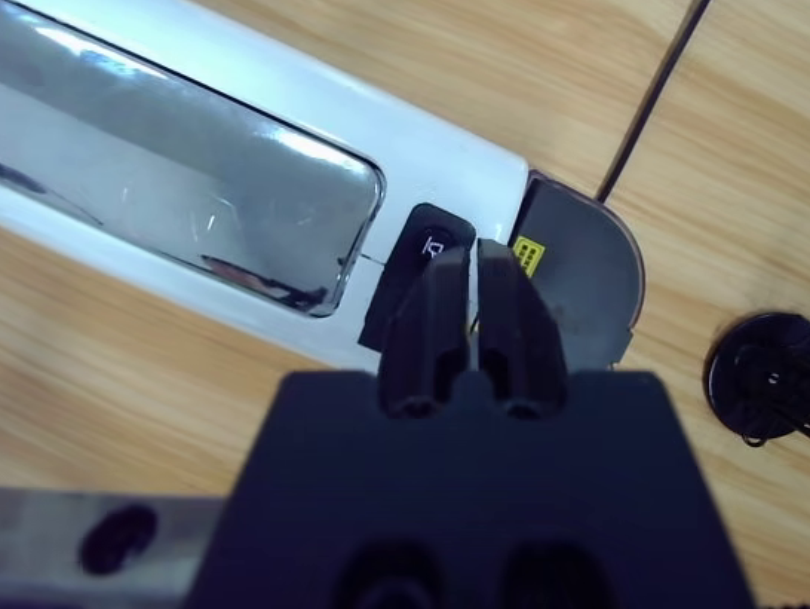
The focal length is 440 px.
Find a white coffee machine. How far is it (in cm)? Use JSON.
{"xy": [180, 164], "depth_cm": 12.4}
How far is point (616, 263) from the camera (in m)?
0.186
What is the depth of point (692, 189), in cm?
35.2
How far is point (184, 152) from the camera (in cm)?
12.4
